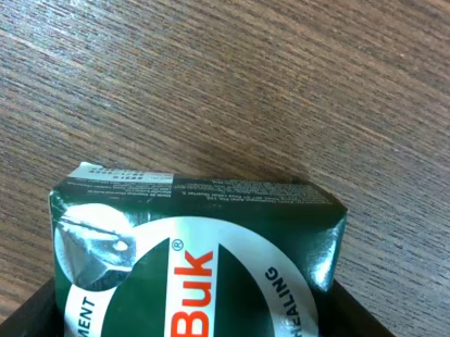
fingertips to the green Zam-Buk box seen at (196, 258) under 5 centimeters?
Yes
